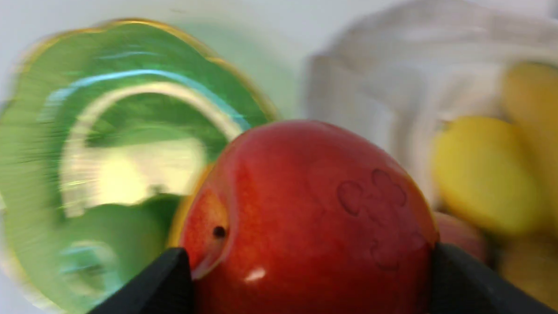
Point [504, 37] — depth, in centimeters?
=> 25.6
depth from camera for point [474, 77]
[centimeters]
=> 25.9
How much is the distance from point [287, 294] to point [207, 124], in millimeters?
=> 227
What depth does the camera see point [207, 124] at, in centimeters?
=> 31.0
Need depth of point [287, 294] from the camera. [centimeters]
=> 9.6
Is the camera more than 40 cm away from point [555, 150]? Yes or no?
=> No.
